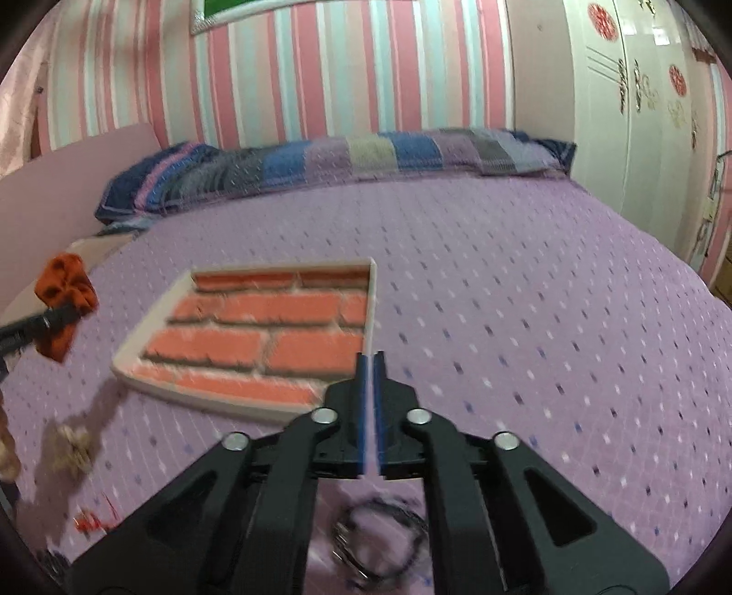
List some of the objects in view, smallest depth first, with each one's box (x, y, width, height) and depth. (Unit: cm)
- brick pattern tray: [112, 260, 264, 162]; 31.9 cm
- patchwork blanket: [95, 129, 481, 104]; 97.5 cm

